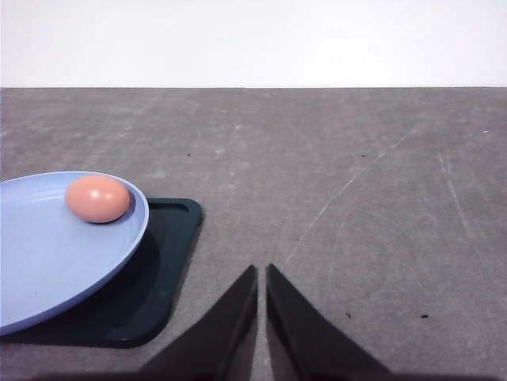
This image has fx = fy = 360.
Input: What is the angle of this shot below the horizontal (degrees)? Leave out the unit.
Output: 33
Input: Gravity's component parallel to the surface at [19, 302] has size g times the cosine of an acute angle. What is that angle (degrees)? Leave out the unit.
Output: 89
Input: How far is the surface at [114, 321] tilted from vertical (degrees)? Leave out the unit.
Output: 86
